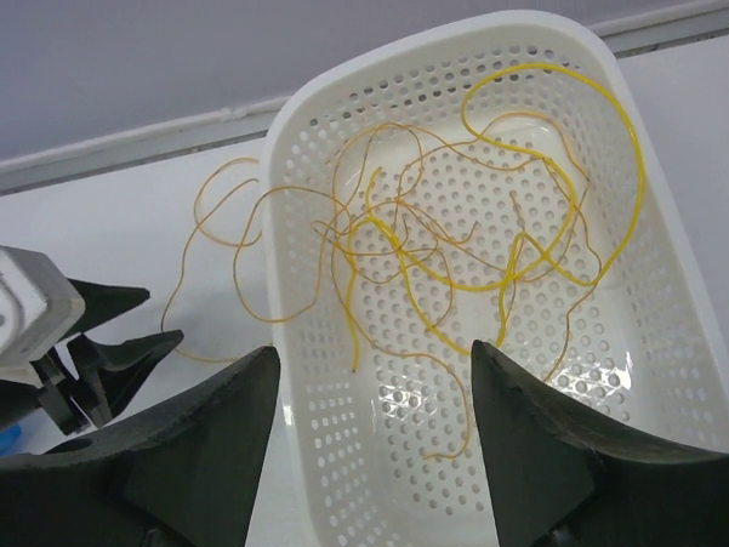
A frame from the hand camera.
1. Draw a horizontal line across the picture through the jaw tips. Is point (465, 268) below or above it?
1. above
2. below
1. above
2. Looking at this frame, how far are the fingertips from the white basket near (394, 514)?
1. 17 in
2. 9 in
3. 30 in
2. 9 in
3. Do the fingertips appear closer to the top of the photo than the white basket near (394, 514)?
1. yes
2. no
1. yes
